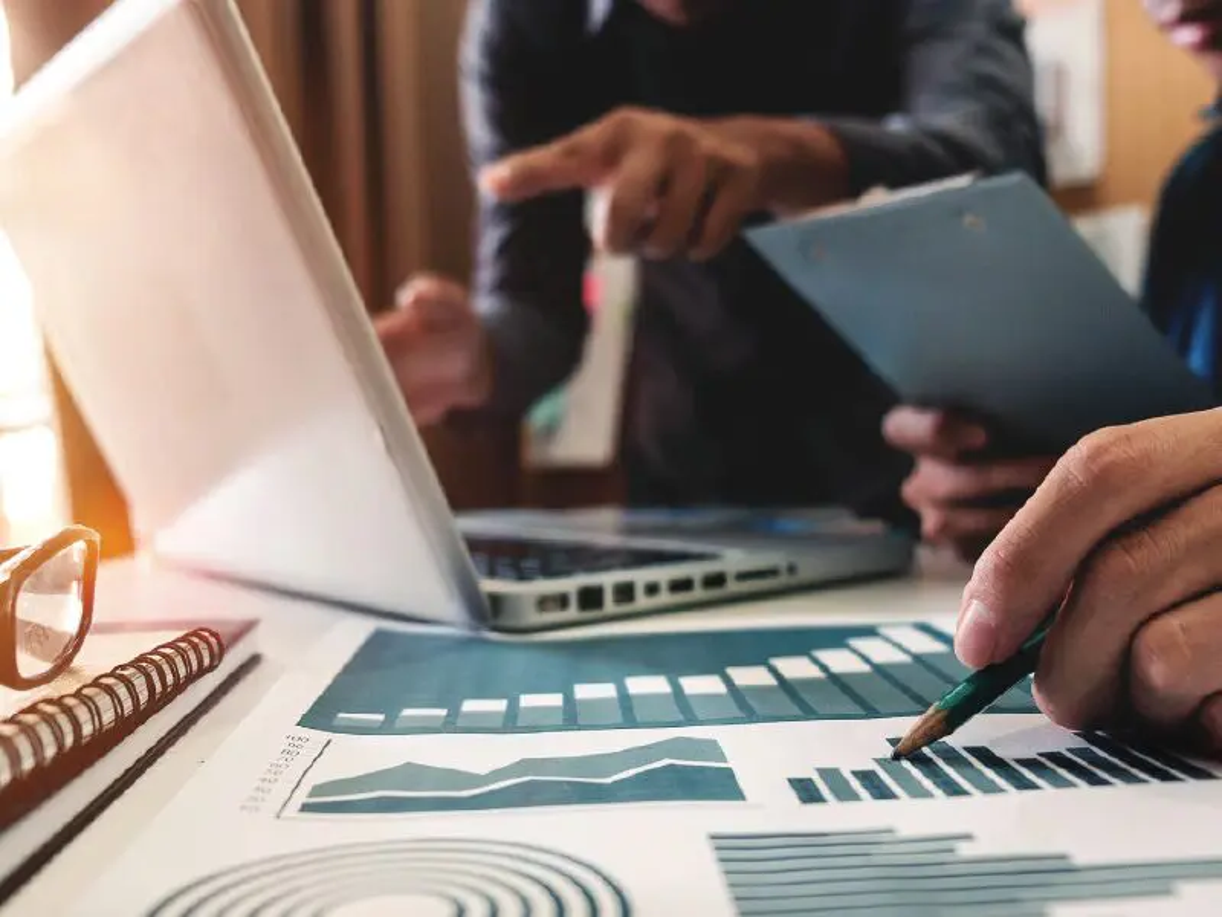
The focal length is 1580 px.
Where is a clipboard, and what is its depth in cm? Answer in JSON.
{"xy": [984, 311], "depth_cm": 67.6}
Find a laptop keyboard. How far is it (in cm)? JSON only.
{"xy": [562, 557], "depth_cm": 74.3}
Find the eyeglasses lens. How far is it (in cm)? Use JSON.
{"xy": [49, 612], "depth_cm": 49.6}
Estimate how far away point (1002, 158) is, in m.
0.929
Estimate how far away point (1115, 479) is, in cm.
48.8
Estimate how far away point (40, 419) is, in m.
1.045
